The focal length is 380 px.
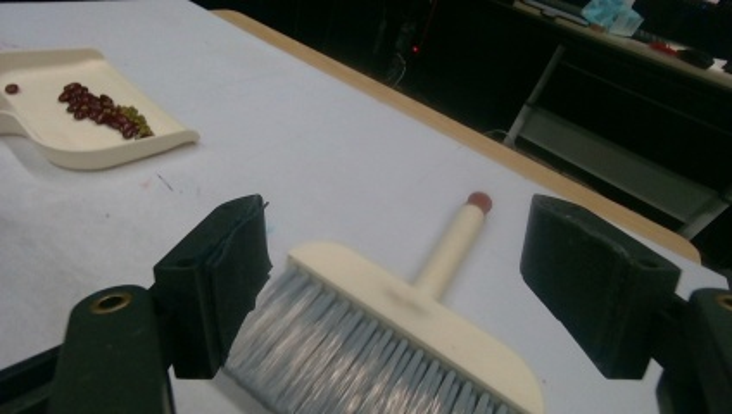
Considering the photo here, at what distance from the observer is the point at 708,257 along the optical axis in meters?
1.421

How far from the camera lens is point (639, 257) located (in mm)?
68

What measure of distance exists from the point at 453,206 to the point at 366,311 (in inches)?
6.58

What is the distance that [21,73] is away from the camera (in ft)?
1.110

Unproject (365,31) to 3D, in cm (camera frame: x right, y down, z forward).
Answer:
(-0.1, -72.1, 154.2)

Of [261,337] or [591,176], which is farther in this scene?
[591,176]

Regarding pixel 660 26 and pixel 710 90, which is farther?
pixel 660 26

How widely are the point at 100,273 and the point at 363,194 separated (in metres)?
0.193

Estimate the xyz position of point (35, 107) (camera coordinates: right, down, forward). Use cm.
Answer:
(-26.9, -8.1, 30.4)

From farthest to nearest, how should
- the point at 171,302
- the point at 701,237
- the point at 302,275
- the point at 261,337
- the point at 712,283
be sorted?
the point at 701,237
the point at 712,283
the point at 302,275
the point at 261,337
the point at 171,302

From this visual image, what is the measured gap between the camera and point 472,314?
0.832 ft

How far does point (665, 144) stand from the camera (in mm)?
1381

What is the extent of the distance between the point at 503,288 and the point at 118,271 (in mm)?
254

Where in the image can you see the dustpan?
[88, 140]

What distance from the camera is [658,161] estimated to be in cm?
141.7

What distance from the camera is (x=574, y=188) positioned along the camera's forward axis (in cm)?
46.6

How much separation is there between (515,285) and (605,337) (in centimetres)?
22.5

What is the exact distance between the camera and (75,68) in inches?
14.42
